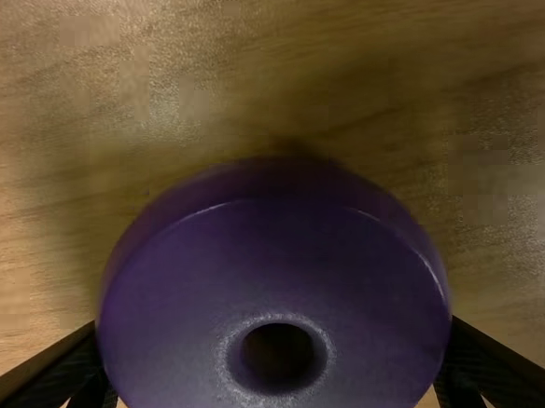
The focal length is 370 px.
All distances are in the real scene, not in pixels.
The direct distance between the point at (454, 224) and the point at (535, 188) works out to 1.9 cm.
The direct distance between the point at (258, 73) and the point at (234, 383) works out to 6.3 cm.
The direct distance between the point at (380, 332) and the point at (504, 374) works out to 2.2 cm.
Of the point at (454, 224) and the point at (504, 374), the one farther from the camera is the point at (454, 224).
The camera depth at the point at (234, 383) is 7.5 cm.
